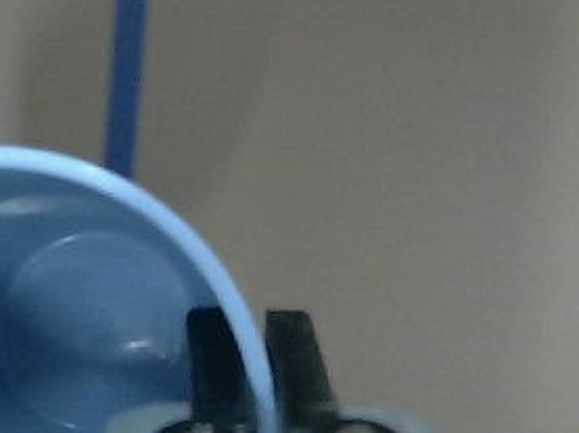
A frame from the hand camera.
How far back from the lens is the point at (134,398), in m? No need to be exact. 0.23 meters
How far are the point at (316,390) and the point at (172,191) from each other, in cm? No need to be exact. 16 centimeters
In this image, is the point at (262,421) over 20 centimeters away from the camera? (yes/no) no
